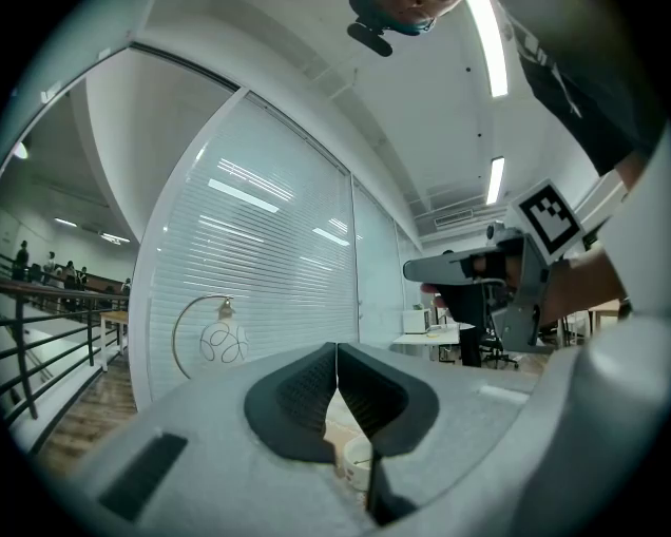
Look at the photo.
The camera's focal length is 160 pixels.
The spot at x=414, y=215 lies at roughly 3.22m from the camera.
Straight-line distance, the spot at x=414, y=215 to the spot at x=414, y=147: 1.61m.
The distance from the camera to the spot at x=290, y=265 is 0.71m.
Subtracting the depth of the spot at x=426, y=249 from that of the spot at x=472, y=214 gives -0.94m.
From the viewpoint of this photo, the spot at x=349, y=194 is 1.27m away.
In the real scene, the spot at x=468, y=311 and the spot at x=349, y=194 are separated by 1.32m, point to point.
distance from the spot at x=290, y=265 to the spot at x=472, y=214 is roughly 3.66m
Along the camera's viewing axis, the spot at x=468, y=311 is 0.15m out.
